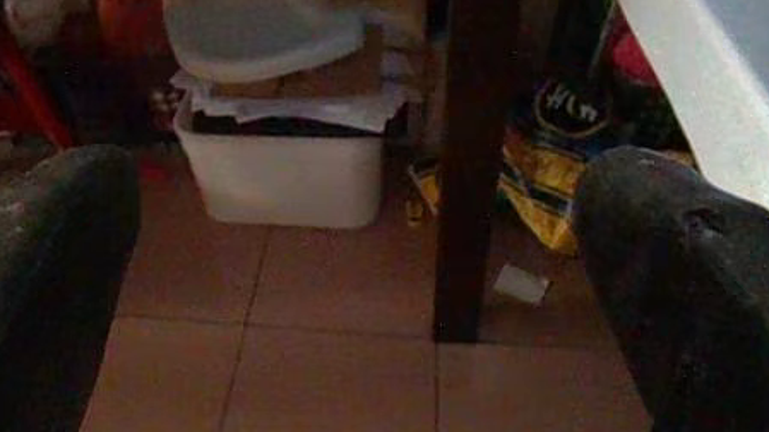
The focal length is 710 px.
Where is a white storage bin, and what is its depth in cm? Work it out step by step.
Pixel: (256, 179)
Endpoints: (188, 156), (381, 195)
Apparent span = sqrt((381 - 188)^2 + (195 - 156)^2) = 197 px
Physical span: about 29.5 cm
Depth = focal length * physical span / apparent span = 710 * 29.5 / 197 = 106.3 cm
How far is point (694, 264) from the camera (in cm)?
7.3
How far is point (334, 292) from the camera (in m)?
1.019
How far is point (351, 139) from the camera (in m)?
0.971
